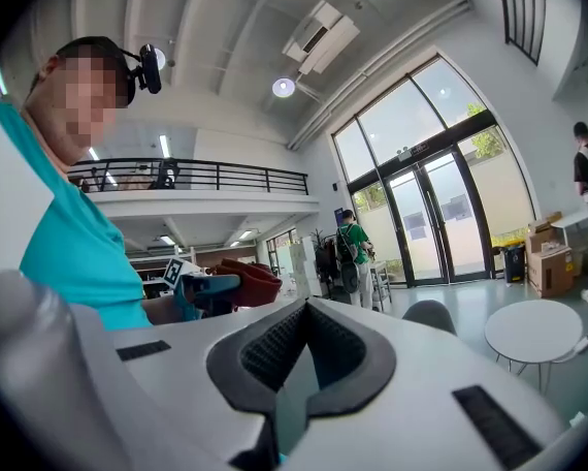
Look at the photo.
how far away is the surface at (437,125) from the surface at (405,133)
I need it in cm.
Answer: Around 69.9 cm.
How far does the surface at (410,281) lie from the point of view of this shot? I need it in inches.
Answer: Around 105.8 in.
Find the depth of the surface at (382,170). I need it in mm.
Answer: Around 2978 mm.
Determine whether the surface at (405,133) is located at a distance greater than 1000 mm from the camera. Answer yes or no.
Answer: Yes.
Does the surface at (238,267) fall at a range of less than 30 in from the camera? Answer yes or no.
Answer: Yes.
